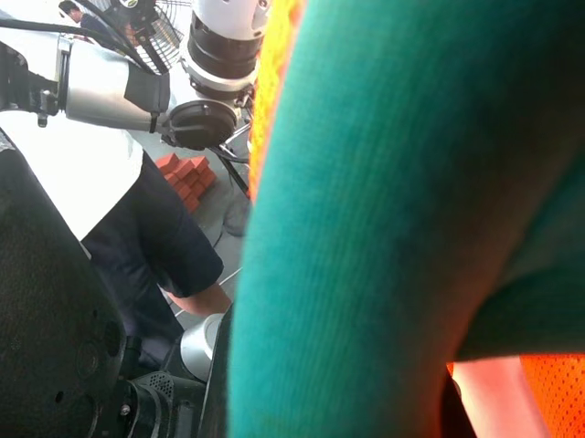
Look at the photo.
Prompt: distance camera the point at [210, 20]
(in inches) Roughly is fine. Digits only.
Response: 10

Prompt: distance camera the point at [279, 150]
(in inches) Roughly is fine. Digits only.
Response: 2

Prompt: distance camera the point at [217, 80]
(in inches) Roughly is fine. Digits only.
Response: 11

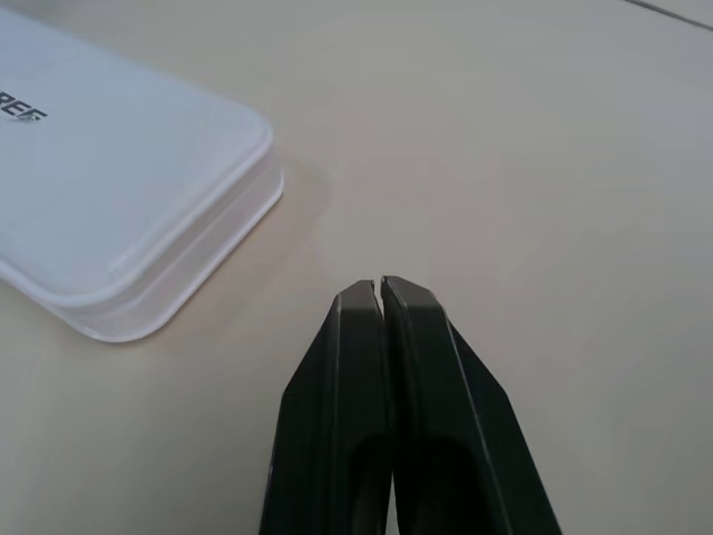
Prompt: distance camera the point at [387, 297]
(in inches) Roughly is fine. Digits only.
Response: 3

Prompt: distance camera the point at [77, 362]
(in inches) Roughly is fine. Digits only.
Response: 4

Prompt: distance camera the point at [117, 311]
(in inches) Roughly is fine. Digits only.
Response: 4

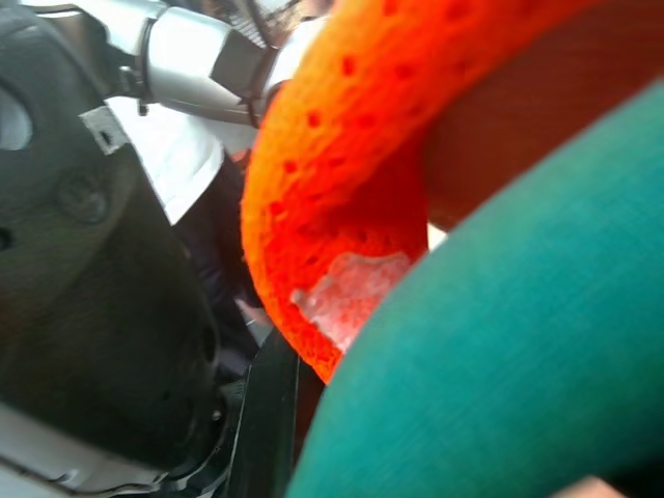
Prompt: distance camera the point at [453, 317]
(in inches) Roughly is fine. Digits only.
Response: 2

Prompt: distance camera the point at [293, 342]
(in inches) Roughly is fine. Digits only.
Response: 3

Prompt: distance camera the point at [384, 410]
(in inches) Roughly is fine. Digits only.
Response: 2

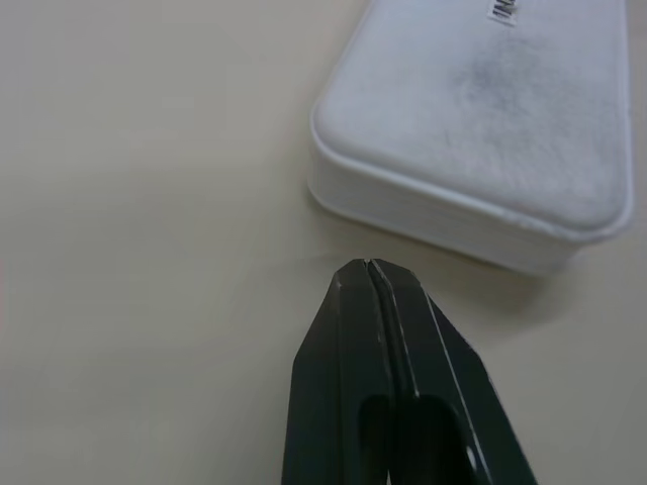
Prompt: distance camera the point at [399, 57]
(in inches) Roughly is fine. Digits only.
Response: 4

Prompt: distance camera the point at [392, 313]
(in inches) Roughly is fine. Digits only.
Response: 3

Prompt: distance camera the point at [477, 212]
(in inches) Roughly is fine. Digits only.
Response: 4

